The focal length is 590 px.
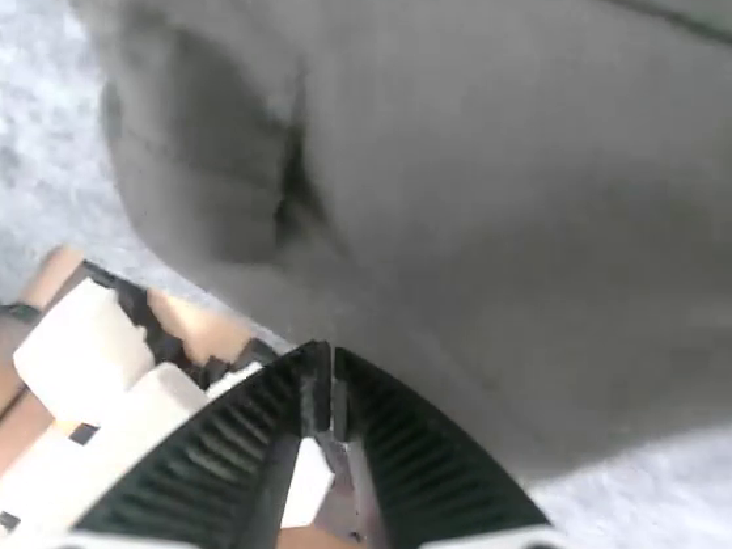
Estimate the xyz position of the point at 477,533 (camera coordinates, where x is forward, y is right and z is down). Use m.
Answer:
(0.081, 0.015, 0.035)

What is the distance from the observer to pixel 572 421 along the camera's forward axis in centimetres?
13.2

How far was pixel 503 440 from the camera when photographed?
0.140 m

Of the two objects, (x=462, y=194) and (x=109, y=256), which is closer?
(x=462, y=194)

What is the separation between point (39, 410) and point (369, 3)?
0.786 ft

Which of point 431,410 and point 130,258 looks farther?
point 130,258

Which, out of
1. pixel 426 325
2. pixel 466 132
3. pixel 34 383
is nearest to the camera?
pixel 466 132

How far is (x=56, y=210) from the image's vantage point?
6.14 inches

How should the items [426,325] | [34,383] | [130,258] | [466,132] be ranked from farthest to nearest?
[34,383]
[130,258]
[426,325]
[466,132]

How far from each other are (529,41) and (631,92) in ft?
0.052

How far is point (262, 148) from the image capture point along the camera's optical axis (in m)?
0.107

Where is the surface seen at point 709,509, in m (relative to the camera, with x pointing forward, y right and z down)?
(0.134, 0.078, 0.053)

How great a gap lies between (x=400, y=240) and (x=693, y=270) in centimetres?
5.0

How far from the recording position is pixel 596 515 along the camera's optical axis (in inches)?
5.99

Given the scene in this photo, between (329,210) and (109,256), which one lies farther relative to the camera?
(109,256)

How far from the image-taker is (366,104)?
10.1cm

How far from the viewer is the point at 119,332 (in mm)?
174

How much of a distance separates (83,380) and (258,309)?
0.246ft

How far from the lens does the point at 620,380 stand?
0.119 meters

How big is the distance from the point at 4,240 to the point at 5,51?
7.1cm

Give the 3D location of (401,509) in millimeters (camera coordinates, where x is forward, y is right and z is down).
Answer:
(87, 5, 34)

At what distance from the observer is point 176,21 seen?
97mm

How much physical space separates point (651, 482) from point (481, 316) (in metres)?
0.060
